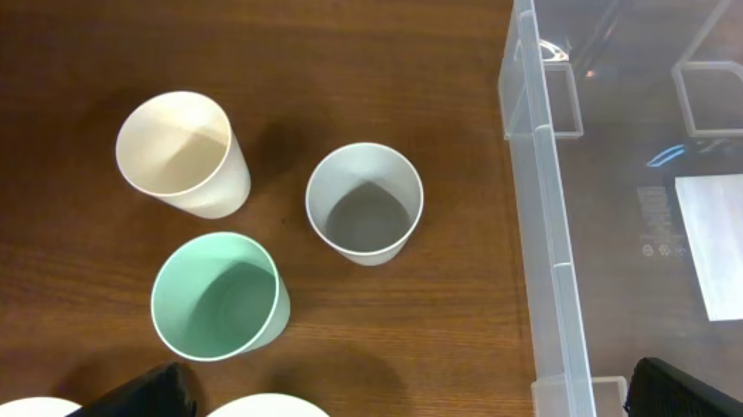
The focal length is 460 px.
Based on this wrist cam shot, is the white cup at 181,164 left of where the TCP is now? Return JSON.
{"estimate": true}
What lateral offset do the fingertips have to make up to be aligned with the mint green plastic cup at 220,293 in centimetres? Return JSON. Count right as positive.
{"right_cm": -14.8}
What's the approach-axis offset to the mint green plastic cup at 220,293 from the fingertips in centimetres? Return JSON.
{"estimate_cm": 21.8}
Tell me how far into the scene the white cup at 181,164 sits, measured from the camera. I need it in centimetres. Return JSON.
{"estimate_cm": 35.9}
